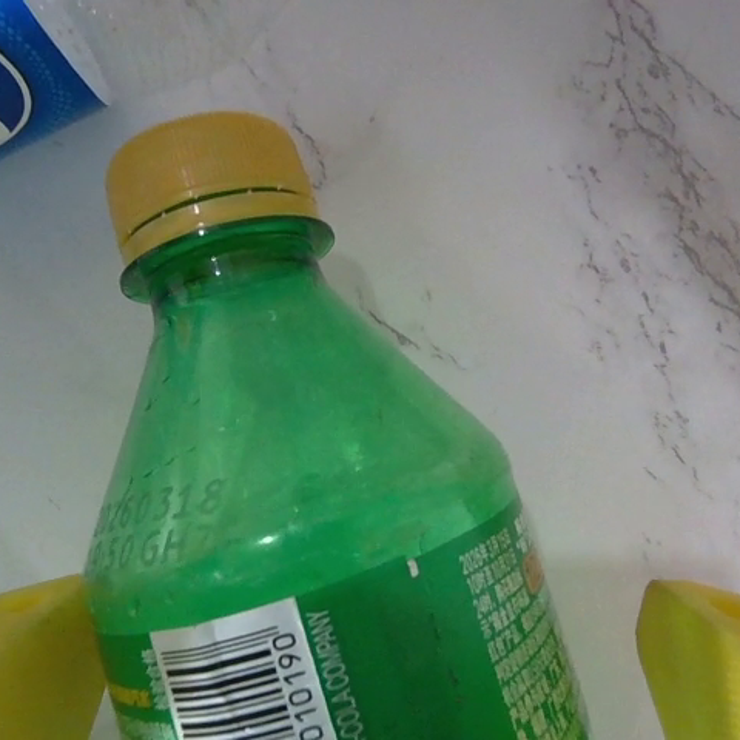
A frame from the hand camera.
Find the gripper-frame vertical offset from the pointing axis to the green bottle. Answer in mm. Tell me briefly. 29 millimetres up in the tool frame.
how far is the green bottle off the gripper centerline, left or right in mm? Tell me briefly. 6 millimetres to the left, approximately.
